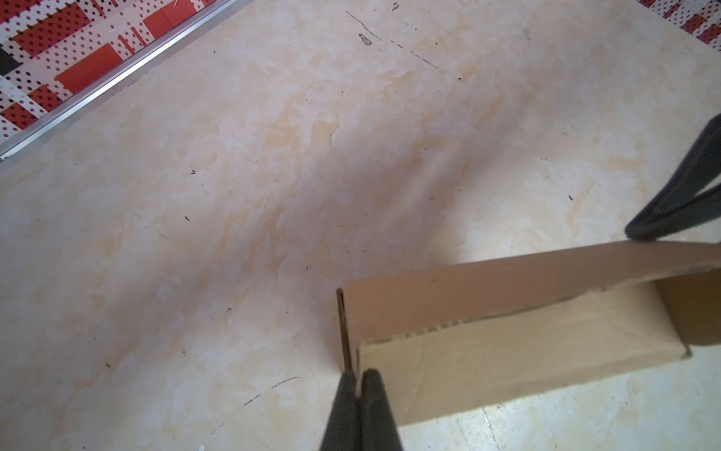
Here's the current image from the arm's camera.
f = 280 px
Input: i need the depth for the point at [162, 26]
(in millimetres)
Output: 370 millimetres.
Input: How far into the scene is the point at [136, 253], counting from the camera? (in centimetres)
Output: 26.2 centimetres.
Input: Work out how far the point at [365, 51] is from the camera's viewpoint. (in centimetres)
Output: 36.4 centimetres.
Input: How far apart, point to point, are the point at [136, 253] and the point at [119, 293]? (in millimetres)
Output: 35 millimetres.
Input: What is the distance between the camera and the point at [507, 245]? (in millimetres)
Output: 297 millimetres.
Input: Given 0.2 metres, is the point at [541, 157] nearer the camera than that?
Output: No.
